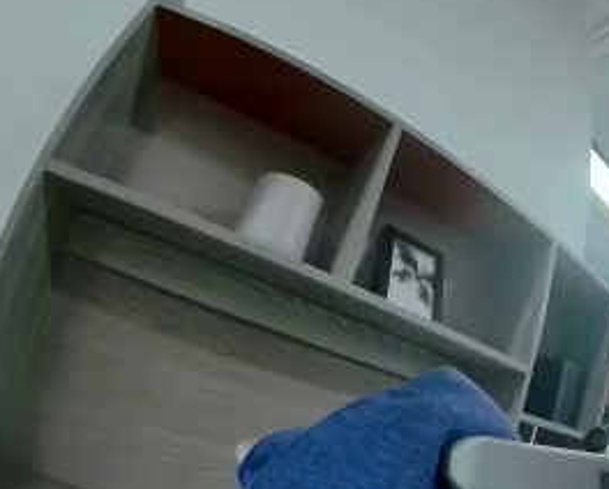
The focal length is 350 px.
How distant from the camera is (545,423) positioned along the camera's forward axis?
0.403m

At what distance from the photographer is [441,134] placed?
0.652m

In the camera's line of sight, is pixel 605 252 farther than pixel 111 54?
Yes

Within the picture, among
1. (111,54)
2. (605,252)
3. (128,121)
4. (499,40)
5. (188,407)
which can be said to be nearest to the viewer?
(111,54)

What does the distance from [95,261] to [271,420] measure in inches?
11.94

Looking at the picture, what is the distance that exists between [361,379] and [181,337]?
0.261 m

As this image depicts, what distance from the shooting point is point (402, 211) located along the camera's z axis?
0.553 m

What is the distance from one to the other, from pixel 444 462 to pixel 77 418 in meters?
0.436

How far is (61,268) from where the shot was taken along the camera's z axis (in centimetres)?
39.1

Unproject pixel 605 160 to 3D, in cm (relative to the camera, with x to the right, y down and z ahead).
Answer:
(165.2, -56.8, 158.0)

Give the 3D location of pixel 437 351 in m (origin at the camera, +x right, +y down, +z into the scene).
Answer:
(0.206, 0.162, 0.495)

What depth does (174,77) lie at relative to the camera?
1.536 ft

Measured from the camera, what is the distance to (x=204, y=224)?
0.323 m

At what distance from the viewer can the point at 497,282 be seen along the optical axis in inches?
21.69

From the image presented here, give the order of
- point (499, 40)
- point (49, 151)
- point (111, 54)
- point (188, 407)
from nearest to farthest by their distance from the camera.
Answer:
1. point (49, 151)
2. point (111, 54)
3. point (188, 407)
4. point (499, 40)

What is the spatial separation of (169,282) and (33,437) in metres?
0.262

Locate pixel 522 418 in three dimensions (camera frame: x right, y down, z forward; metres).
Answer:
(0.309, 0.236, 0.389)

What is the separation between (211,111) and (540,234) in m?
0.518

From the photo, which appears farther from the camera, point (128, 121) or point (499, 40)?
point (499, 40)

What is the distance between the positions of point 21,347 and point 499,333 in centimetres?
65.9

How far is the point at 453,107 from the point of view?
0.682m

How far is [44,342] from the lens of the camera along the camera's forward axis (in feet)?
1.202

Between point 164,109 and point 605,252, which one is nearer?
point 164,109
